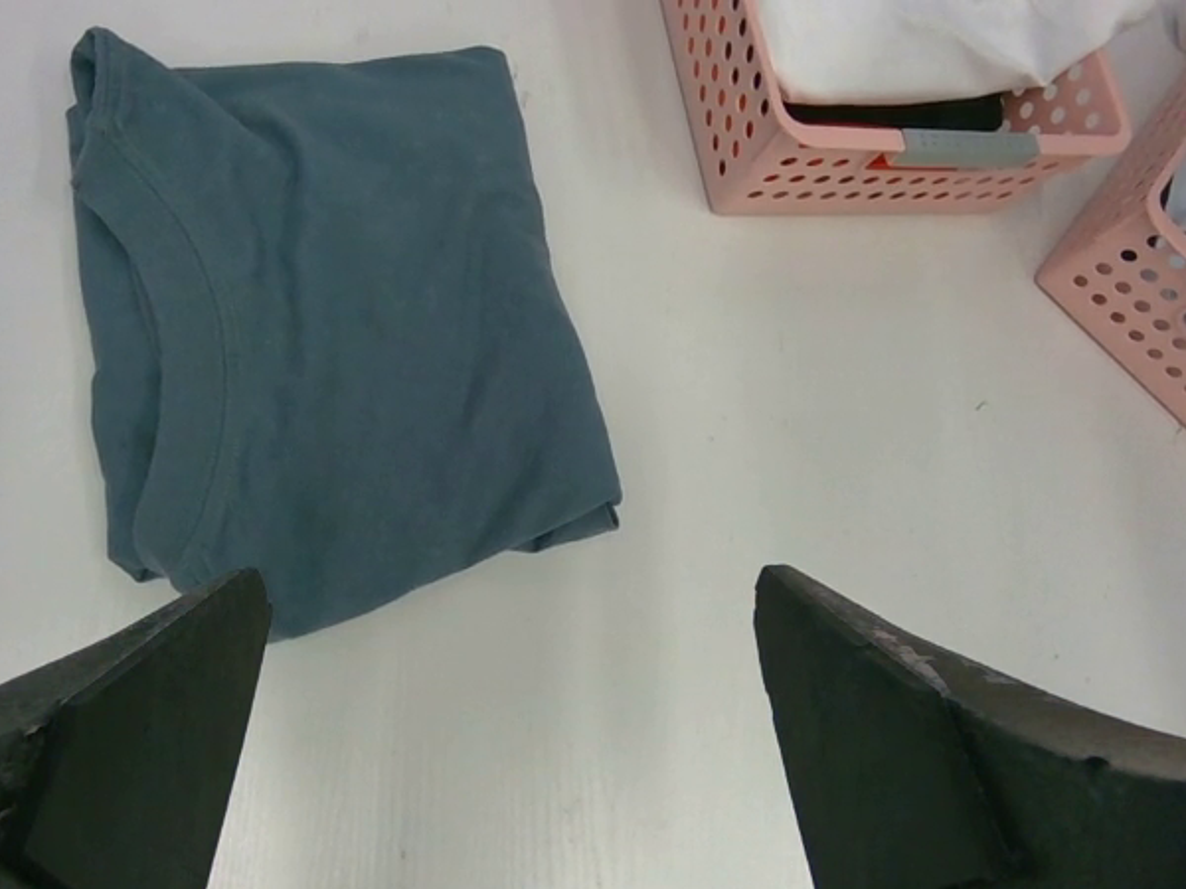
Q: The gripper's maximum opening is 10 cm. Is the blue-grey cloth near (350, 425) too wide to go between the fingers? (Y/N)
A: Y.
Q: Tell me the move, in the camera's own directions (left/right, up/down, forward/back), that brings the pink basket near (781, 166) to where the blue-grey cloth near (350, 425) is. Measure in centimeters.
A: Left by 19.6 cm, down by 12.9 cm, back by 6.2 cm.
